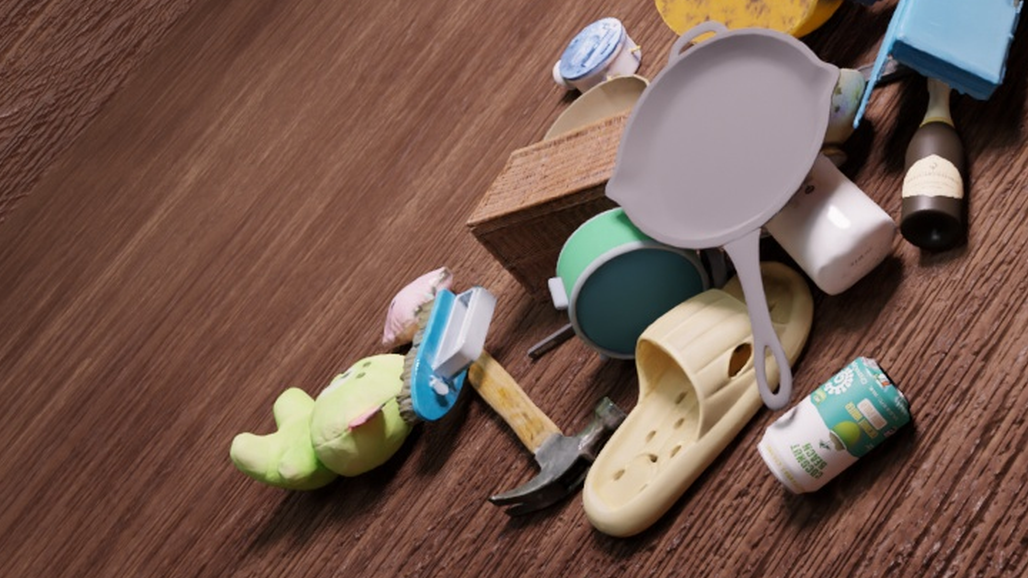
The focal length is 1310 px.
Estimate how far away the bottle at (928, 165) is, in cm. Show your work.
Opposite edges: (933, 79), (932, 252)
True size across the line of sight ≈ 13.7 cm
Size in the image = √((933 - 932)² + (252 - 79)²) = 173 px
Depth = focal length · true size / size in the image = 1310 · 13.7 / 173 = 103.7 cm
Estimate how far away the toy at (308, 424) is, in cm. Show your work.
Opposite edges: (229, 458), (402, 387)
True size across the line of sight ≈ 18.4 cm
Size in the image = √((402 - 229)² + (458 - 387)²) = 187 px
Depth = focal length · true size / size in the image = 1310 · 18.4 / 187 = 128.9 cm
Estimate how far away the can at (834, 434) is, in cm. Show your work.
Opposite edges: (771, 473), (893, 381)
True size across the line of sight ≈ 10.6 cm
Size in the image = √((893 - 771)² + (473 - 381)²) = 153 px
Depth = focal length · true size / size in the image = 1310 · 10.6 / 153 = 90.8 cm
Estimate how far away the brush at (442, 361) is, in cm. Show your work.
Opposite edges: (474, 286), (416, 421)
True size across the line of sight ≈ 13.8 cm
Size in the image = √((474 - 416)² + (421 - 286)²) = 147 px
Depth = focal length · true size / size in the image = 1310 · 13.8 / 147 = 123.0 cm
